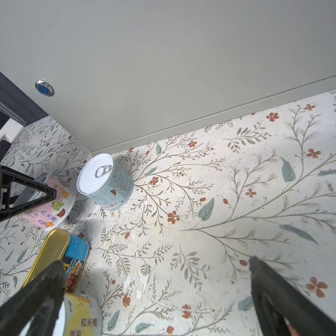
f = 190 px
distance camera to the yellow can located at (80, 316) ... 9 inches
claw tip to the pink can located at (51, 209) distance ... 11 inches
the flat gold-topped tin located at (51, 253) left or right of hand ... left
